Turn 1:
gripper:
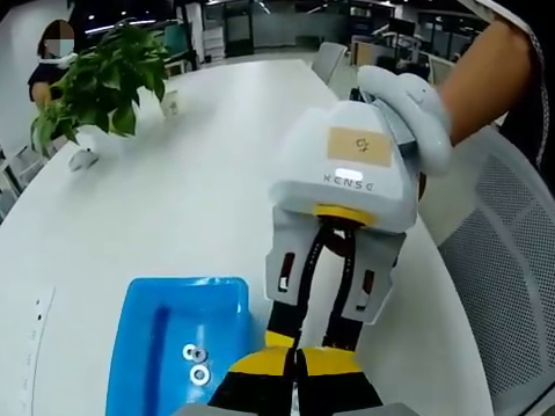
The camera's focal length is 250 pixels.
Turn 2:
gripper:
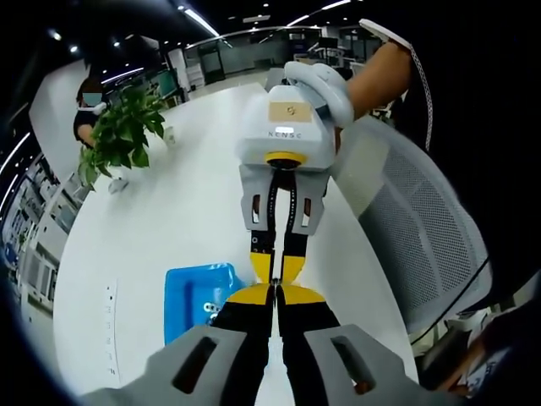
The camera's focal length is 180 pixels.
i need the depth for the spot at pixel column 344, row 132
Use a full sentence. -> The z-distance from the camera to the spot at pixel column 344, row 132 is 0.373 m.
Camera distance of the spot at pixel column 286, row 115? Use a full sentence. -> Looking through the camera, the spot at pixel column 286, row 115 is about 0.098 m away.
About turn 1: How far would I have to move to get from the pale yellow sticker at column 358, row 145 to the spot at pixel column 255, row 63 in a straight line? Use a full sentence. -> A string stretched from the pale yellow sticker at column 358, row 145 to the spot at pixel column 255, row 63 would measure 1.614 m.
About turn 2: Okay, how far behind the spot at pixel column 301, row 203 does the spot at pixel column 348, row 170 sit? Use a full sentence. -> From the camera, the spot at pixel column 348, row 170 is more distant than the spot at pixel column 301, row 203 by 0.237 m.
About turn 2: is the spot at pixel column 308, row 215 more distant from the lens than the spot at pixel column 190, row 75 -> Nope
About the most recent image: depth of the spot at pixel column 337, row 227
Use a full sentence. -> The distance from the camera to the spot at pixel column 337, row 227 is 0.321 m.
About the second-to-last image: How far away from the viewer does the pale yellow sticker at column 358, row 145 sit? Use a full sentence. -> Looking through the camera, the pale yellow sticker at column 358, row 145 is about 0.091 m away.
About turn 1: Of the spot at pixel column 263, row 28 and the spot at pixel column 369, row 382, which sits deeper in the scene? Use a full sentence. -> Depth comparison of the spot at pixel column 263, row 28 and the spot at pixel column 369, row 382: the farther is the spot at pixel column 263, row 28.
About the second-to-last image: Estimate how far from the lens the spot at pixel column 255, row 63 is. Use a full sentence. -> The spot at pixel column 255, row 63 appears at a camera distance of 1.398 m.
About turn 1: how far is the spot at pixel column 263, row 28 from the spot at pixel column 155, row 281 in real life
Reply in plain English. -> Straight-line distance, the spot at pixel column 155, row 281 to the spot at pixel column 263, row 28: 6.584 m.
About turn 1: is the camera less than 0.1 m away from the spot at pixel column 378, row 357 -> Nope
